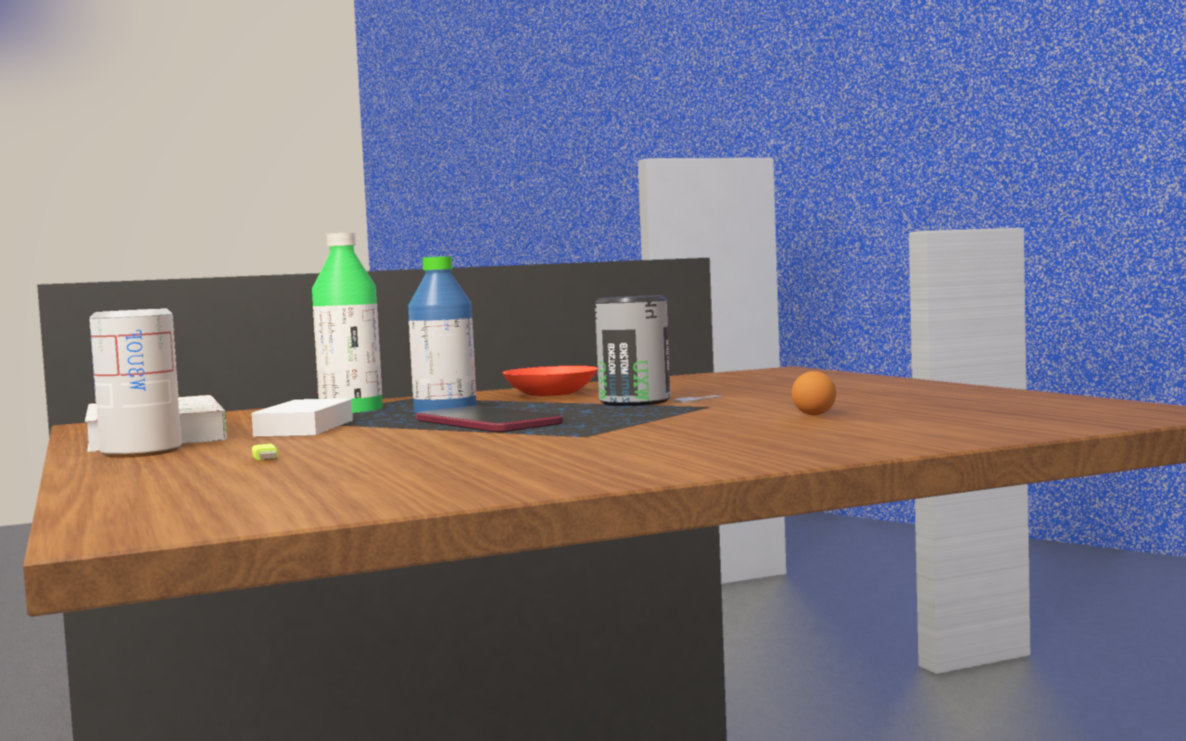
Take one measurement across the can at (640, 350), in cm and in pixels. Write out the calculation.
Real size ≈ 7.2 cm
Edges: (598, 352), (668, 349)
Apparent size = √((668 − 598)² + (352 − 349)²) = 70 px
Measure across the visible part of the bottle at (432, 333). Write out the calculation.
Real size ≈ 6.3 cm
Edges: (409, 335), (471, 332)
Apparent size = √((471 − 409)² + (335 − 332)²) = 62 px
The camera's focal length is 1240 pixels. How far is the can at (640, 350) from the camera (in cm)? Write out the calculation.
Depth = focal length × real size / apparent size = 1240 × 7.2 / 70 = 127.5 cm
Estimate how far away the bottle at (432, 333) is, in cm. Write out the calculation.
Depth = focal length × real size / apparent size = 1240 × 6.3 / 62 = 126.0 cm
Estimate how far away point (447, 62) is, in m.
5.985
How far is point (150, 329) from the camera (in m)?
1.031
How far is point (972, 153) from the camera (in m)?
4.158
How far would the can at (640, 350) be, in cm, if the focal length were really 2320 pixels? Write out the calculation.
Depth = focal length × real size / apparent size = 2320 × 7.2 / 70 = 238.6 cm
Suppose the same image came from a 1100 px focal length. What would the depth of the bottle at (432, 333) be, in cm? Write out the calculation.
Depth = focal length × real size / apparent size = 1100 × 6.3 / 62 = 111.8 cm
